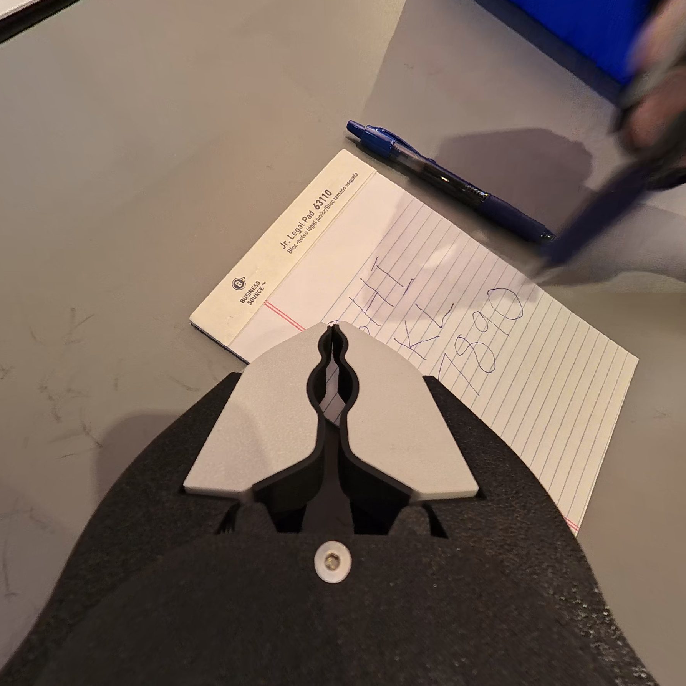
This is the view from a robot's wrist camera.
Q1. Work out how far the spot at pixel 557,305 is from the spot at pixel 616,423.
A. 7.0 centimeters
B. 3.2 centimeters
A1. A

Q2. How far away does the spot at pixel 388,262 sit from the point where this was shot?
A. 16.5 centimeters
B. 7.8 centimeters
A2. A

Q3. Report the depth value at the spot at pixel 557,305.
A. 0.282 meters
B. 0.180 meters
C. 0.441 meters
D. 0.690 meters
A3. B

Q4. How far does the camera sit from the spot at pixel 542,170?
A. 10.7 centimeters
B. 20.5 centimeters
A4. B

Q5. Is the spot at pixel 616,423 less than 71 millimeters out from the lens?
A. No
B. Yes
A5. A

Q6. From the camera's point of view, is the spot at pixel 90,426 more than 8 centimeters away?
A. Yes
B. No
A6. A

